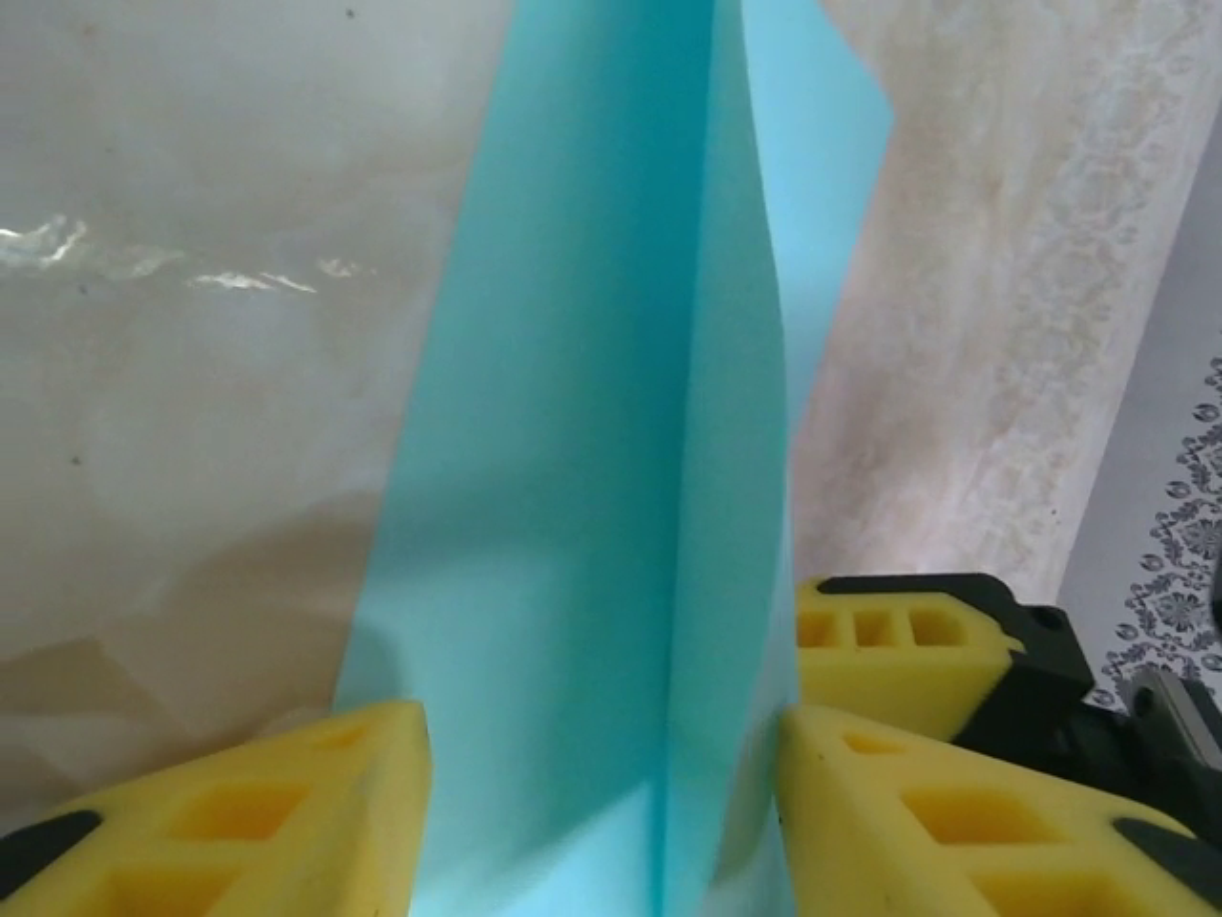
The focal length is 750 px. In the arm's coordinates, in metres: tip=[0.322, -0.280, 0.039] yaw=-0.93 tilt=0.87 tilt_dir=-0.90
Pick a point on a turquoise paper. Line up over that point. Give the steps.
Turquoise paper: pixel (579, 591)
Going straight down, the gripper lands at: (481, 659)
Error right in the picture ≈ 0.020 m
Error up in the picture ≈ 0.002 m
Picture right, in the arm's axes = (cos(yaw), sin(yaw)) = (cos(-0.93), sin(-0.93)) = (0.598, -0.802)
Picture up, in the arm's axes = (-sin(yaw), cos(yaw)) = (0.802, 0.598)
Move = error right × picture right + error up × picture up = 0.020 × (0.598, -0.802) + 0.002 × (0.802, 0.598) = (0.014, -0.015) m
Target = tip + move = (0.322, -0.280) + (0.014, -0.015) = (0.336, -0.295) m
Length of the move = √(0.014² + (-0.015)²) = 0.021 m
Lined up before the move (within 0.02 m)? 0.021 ≥ 0.02, so no
